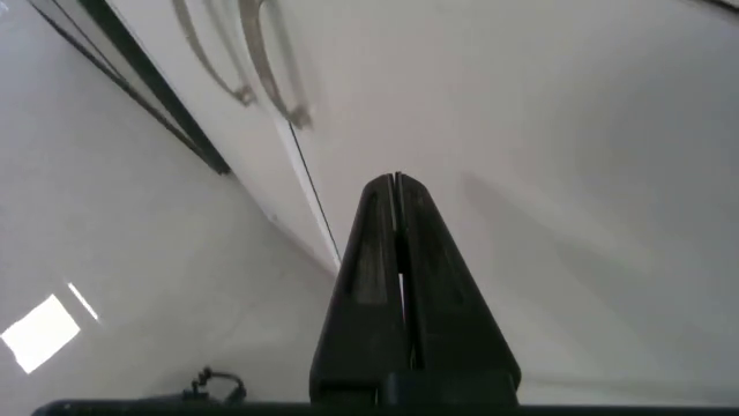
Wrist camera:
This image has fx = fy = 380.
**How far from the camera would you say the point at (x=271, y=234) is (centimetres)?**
Roughly 97.6 centimetres.

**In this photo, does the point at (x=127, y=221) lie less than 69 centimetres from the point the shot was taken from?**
no

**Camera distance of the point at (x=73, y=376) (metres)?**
It's about 0.890 metres away.

